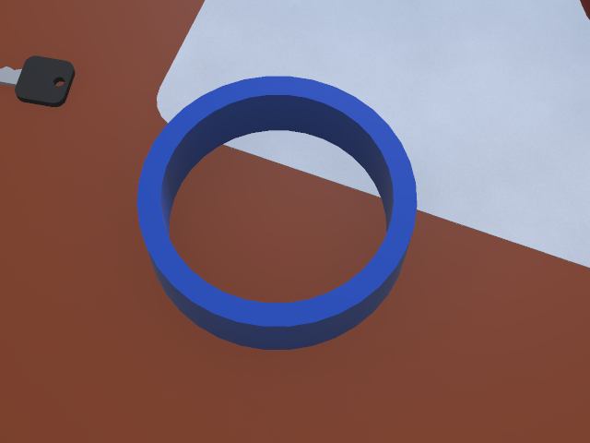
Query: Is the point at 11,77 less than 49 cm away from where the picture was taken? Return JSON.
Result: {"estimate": true}
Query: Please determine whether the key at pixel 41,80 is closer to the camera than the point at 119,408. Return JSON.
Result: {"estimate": false}
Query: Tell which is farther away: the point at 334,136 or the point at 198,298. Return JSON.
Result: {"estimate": "point at 334,136"}
